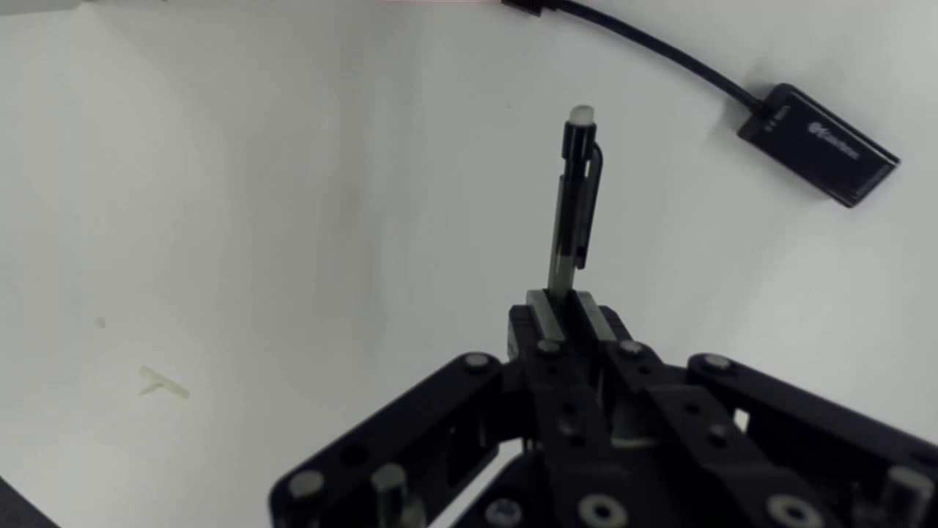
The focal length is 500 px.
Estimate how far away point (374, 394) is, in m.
0.330
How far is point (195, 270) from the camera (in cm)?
30.5
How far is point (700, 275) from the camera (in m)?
0.266
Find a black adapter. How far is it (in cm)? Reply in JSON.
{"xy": [793, 129], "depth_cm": 21.6}
